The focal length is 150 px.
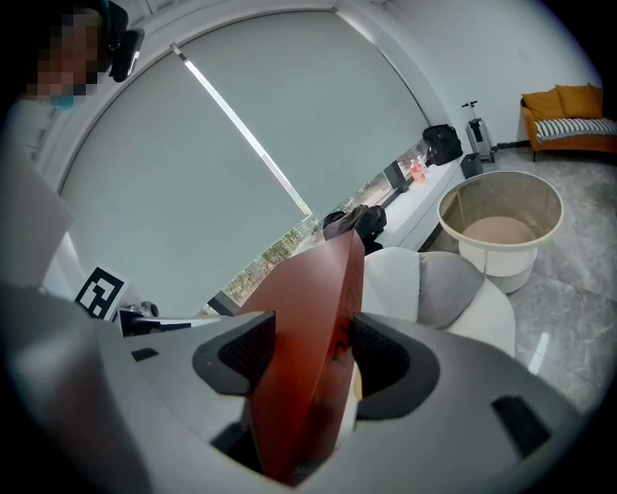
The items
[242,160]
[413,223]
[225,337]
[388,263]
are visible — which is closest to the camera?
[225,337]

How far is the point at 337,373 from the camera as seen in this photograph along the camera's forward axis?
79mm

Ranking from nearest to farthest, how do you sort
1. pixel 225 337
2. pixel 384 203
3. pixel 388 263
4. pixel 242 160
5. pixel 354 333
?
pixel 225 337 → pixel 354 333 → pixel 388 263 → pixel 242 160 → pixel 384 203

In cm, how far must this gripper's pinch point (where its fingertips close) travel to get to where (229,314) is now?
99.3

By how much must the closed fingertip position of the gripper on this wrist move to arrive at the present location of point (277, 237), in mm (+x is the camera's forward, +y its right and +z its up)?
(694, -187, 82)

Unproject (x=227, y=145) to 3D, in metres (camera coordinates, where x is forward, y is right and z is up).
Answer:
(0.641, -0.462, 0.534)

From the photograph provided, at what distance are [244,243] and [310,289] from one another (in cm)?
73.3

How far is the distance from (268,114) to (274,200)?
0.523m

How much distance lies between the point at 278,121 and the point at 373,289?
1.020m

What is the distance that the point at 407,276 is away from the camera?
515 mm

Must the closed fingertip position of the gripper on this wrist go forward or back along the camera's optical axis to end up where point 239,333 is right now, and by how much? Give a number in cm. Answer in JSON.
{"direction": "back", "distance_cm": 3.6}

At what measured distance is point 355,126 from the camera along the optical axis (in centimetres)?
81.5

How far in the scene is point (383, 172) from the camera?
1.094 m

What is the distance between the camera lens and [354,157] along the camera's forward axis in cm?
84.6

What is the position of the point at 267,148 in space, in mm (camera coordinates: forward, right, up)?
(702, -244, 523)

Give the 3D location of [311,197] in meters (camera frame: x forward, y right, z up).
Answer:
(0.814, 0.000, 0.263)

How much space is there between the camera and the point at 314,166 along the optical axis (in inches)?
31.04

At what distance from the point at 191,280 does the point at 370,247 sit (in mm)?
1062

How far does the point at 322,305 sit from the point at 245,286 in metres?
1.055

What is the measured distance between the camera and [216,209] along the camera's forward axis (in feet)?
2.254

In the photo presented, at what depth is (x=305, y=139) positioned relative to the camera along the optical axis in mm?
746

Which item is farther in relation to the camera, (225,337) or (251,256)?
(251,256)

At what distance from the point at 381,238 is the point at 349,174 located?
0.447m

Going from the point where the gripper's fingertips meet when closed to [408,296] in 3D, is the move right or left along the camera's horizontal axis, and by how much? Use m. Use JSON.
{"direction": "right", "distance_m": 0.394}

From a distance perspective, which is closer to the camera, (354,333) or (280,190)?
(354,333)

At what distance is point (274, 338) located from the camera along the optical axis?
0.101 meters

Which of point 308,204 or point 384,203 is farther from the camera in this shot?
point 384,203
